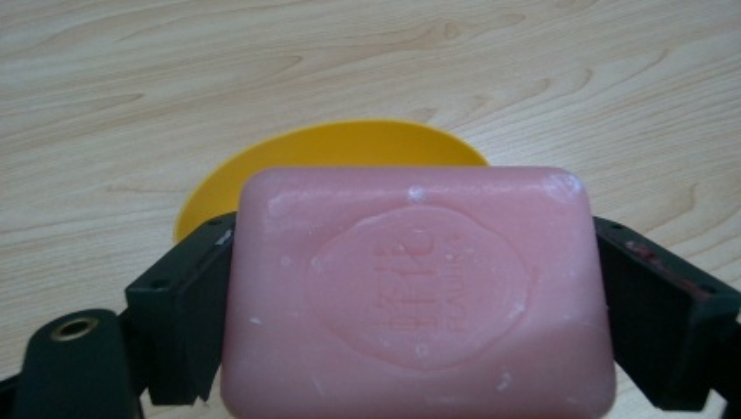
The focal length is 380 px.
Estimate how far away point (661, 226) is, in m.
0.217
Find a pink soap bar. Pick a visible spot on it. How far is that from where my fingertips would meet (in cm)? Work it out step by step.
Where the fingertips would meet: pixel (403, 234), depth ~ 11.4 cm
Pink soap bar: pixel (418, 309), depth ~ 7.0 cm
Forward = object depth - fingertip depth = 7.0 - 11.4 = -4.4 cm
Right of the fingertips ~ -0.1 cm
Down from the fingertips ~ 1.1 cm
Straight-line distance = sqrt(forward**2 + right**2 + down**2) = sqrt((-4.4)**2 + (-0.1)**2 + 1.1**2) = 4.5 cm
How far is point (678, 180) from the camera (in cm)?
23.0
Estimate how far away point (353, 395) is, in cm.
6.7
